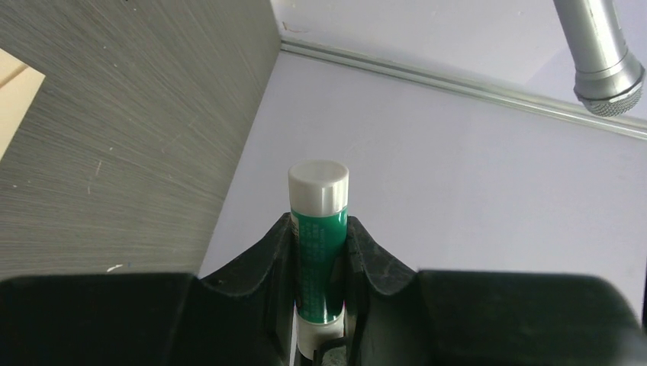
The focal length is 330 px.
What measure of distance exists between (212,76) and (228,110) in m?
0.098

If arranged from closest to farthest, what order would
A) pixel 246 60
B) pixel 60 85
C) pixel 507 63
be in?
pixel 60 85
pixel 246 60
pixel 507 63

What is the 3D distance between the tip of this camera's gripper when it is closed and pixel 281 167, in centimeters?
63.3

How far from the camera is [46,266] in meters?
0.326

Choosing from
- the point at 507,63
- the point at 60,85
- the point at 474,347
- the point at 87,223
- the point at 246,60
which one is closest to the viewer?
the point at 474,347

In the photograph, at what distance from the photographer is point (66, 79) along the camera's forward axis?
0.294m

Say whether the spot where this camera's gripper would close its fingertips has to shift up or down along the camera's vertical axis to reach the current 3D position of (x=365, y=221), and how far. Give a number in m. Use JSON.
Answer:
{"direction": "down", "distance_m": 0.064}

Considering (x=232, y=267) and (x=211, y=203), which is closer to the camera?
(x=232, y=267)

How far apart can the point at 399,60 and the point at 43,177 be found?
0.718 m

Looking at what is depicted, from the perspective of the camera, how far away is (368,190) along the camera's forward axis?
2.482 ft

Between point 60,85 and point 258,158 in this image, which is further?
point 258,158

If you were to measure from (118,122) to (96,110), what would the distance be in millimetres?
35

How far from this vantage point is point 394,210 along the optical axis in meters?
0.745

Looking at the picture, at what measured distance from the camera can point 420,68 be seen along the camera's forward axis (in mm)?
791

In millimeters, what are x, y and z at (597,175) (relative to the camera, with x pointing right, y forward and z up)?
(624, 742, 21)

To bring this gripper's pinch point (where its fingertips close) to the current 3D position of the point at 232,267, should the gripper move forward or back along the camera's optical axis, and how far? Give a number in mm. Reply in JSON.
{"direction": "back", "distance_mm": 61}

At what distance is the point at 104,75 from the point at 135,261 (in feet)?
0.861

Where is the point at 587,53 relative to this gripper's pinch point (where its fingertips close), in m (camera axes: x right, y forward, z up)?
(0.223, 0.122, 0.127)

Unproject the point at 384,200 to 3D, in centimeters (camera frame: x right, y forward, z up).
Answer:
(13.9, 75.0, -3.6)

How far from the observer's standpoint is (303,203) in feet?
0.334

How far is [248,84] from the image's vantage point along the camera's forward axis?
68.1 cm

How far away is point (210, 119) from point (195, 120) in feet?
0.158

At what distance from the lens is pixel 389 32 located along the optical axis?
0.705 metres

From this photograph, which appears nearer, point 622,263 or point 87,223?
point 87,223

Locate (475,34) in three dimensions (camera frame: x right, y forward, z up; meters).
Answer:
(0.300, 0.643, 0.296)

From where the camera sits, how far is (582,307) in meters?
0.032

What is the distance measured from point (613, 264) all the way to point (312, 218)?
2.900 feet
